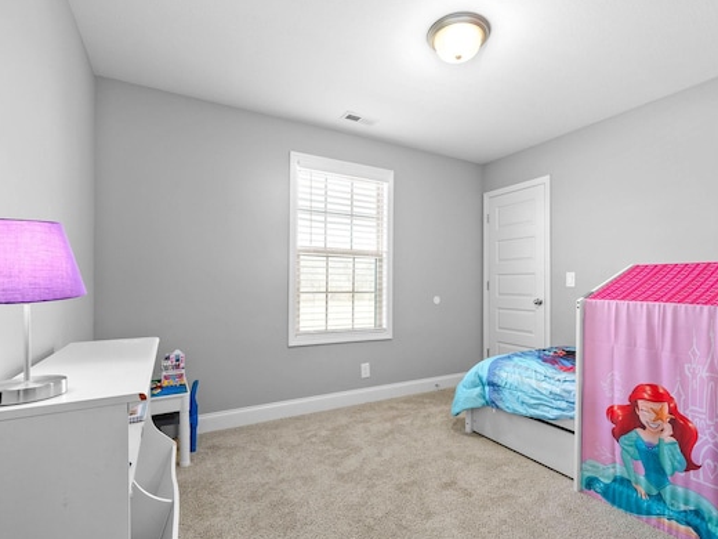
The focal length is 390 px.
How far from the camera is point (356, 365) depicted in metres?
3.59

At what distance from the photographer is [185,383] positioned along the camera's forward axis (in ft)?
8.52

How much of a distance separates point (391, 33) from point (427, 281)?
239cm

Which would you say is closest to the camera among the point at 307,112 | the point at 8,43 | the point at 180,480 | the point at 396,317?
the point at 8,43

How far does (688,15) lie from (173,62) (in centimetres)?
295

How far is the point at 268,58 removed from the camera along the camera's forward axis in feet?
8.21

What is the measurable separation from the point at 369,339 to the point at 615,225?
2.34 meters

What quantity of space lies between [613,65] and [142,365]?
3056 mm

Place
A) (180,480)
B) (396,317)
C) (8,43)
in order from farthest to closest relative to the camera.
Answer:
(396,317), (180,480), (8,43)

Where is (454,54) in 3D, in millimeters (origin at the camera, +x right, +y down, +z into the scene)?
(543, -1192, 2157)

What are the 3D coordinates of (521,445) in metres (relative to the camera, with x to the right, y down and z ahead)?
(1.04, 1.12, 2.37)

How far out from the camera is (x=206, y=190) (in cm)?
306

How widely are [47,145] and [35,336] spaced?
2.69 feet

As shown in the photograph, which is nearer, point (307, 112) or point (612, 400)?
point (612, 400)

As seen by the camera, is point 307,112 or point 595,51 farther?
point 307,112

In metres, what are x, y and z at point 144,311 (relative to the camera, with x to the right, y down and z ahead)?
(-1.48, 0.30, 2.85)

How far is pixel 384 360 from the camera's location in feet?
12.2

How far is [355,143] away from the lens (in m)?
3.67

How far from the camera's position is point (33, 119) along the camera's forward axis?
165 centimetres

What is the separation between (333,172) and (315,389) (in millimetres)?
1916

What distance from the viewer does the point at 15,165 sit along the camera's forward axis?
1.48 m

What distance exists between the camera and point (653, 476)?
64.7 inches

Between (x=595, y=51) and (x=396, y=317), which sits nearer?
(x=595, y=51)
